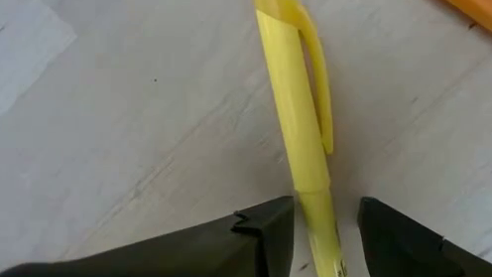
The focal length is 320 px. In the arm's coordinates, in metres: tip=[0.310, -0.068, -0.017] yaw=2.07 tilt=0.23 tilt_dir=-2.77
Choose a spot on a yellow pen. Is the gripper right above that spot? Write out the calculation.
Yellow pen: at (284, 19)
Where the gripper would land: (318, 211)
Offset right in the image: about -0.011 m
Offset up in the image: about 0.059 m
Image right, in the arm's axes = (cos(yaw), sin(yaw)) = (cos(2.07), sin(2.07)) = (-0.479, 0.878)
Image up, in the arm's axes = (-sin(yaw), cos(yaw)) = (-0.878, -0.479)
Move = offset right * image right + offset up * image up = -0.011 * (-0.479, 0.878) + 0.059 * (-0.878, -0.479) = (-0.047, -0.038) m
New position = tip + move = (0.310, -0.068) + (-0.047, -0.038) = (0.263, -0.106) m
Distance to move = sqrt((-0.047)^2 + (-0.038)^2) = 0.060 m
Lined up (within 0.02 m)? 0.060 >= 0.02, so no
